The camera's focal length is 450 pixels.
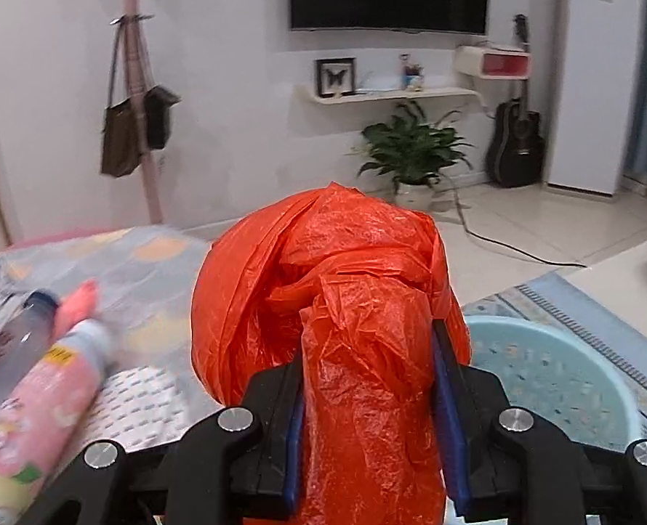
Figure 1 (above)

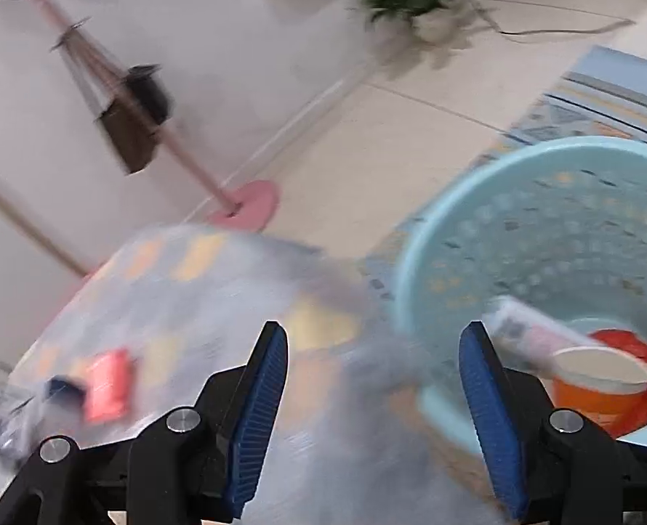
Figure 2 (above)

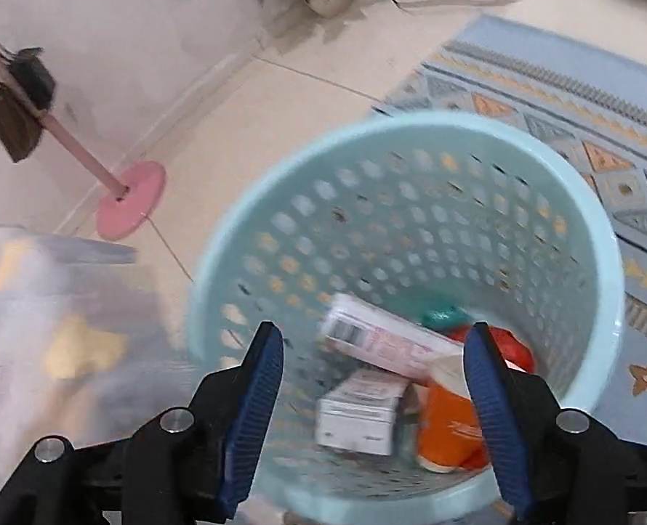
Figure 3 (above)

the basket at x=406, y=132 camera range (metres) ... 0.30
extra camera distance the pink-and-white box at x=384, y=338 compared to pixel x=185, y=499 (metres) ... 0.30
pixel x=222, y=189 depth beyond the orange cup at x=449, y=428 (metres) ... 1.08
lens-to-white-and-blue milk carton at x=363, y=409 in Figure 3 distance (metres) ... 0.31
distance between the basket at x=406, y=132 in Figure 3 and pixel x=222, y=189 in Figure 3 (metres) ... 1.19
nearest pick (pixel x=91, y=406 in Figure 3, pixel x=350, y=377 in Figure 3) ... pixel x=91, y=406 in Figure 3
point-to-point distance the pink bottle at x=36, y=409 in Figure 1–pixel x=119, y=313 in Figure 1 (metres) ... 0.16
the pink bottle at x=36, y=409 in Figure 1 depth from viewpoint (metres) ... 0.21
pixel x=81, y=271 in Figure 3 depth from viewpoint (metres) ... 0.26
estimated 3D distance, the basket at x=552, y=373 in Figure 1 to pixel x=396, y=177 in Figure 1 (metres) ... 1.70
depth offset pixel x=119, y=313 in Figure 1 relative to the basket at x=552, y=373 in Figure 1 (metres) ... -0.07
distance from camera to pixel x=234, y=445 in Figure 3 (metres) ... 0.08
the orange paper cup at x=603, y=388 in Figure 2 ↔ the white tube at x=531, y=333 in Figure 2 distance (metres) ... 0.09
